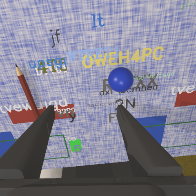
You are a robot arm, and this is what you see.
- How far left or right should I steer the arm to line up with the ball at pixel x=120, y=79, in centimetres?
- Right by 4.3 centimetres
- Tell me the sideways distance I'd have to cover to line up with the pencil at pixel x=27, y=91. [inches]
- Left by 3.3 inches
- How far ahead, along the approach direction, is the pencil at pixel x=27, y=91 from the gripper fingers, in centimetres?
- 5.5 centimetres
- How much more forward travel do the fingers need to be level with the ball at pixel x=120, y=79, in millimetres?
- 33 millimetres
